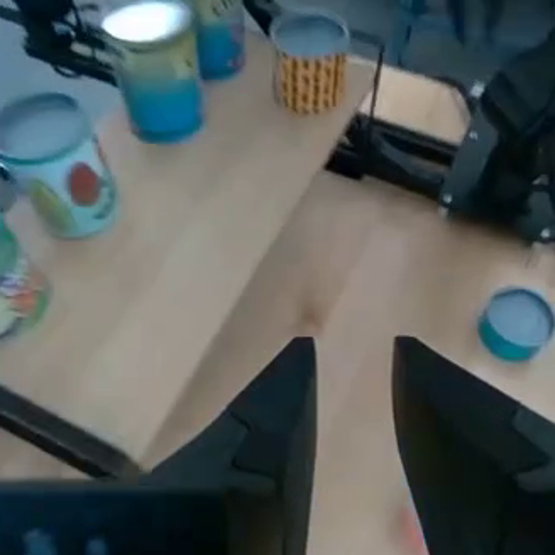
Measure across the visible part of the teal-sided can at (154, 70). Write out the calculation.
Real size ~ 6.3 cm
Edge pixels: (117, 81), (195, 59)
Size in the image = sqrt((195 - 117)**2 + (81 - 59)**2) = 81 px
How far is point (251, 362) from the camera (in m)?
0.511
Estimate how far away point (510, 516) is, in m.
0.060
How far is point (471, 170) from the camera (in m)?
0.603
